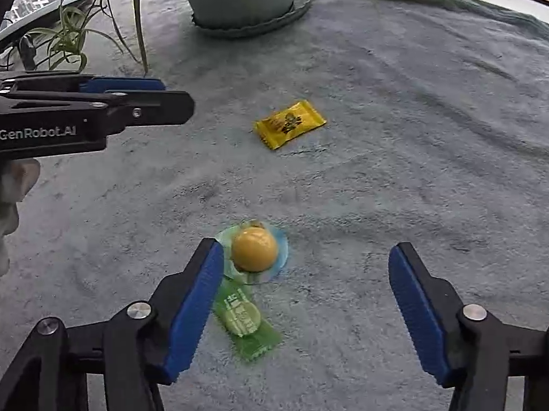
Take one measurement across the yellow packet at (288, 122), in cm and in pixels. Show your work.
True span ≈ 4.9 cm
Edge pixels: (261, 137), (315, 109)
Span in the image = √((315 - 261)² + (137 - 109)²) = 61 px
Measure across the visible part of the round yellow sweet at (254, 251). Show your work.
True span ≈ 2.7 cm
Edge pixels: (254, 226), (254, 272)
Span in the image = 272 - 226 = 46 px
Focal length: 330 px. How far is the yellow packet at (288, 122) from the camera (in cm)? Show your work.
Depth = focal length × true span / span in the image = 330 × 4.9 / 61 = 26.5 cm
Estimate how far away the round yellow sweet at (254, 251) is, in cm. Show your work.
Depth = focal length × true span / span in the image = 330 × 2.7 / 46 = 19.4 cm
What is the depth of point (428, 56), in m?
0.287
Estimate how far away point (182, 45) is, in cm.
35.7
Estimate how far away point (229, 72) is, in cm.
30.8
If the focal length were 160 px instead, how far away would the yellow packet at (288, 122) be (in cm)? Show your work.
Depth = focal length × true span / span in the image = 160 × 4.9 / 61 = 12.9 cm
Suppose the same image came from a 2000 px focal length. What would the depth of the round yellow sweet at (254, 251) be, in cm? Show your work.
Depth = focal length × true span / span in the image = 2000 × 2.7 / 46 = 117.4 cm
